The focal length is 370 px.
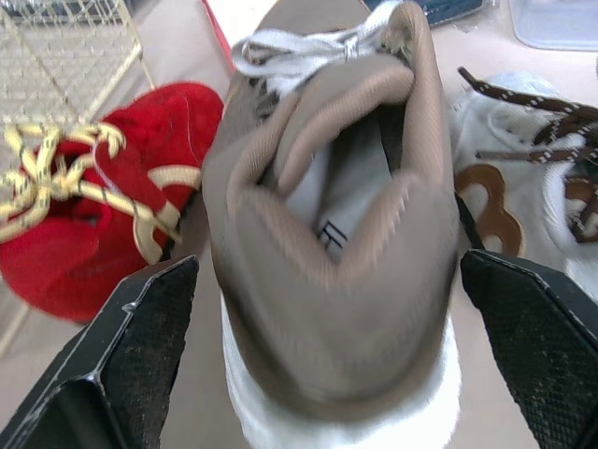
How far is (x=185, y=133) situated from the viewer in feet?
0.66

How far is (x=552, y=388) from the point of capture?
0.218 feet

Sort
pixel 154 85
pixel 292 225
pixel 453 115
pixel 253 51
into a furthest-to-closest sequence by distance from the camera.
pixel 154 85
pixel 453 115
pixel 253 51
pixel 292 225

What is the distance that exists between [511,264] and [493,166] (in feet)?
0.31

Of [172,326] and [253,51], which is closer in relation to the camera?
[172,326]

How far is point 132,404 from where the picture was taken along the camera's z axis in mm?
63

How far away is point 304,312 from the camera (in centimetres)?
7.2

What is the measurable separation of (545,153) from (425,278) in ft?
0.33

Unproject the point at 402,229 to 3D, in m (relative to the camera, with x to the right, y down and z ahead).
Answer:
(0.022, 0.000, 0.075)

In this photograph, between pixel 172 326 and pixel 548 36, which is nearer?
pixel 172 326

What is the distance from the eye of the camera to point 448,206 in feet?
0.28

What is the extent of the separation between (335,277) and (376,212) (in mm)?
16

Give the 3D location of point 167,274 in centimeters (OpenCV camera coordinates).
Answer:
(-2.8, 1.0, 8.0)

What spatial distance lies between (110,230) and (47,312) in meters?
0.04

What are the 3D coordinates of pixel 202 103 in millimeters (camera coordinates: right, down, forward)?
(-56, -74, 215)

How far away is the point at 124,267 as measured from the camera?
0.512 feet

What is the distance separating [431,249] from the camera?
3.21 inches

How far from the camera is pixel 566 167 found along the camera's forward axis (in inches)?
5.34

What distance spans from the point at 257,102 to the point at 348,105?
50 millimetres

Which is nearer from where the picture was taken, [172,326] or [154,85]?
[172,326]

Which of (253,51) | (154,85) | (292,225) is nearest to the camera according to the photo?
(292,225)

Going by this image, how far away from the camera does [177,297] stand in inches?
3.25

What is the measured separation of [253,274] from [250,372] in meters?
0.03
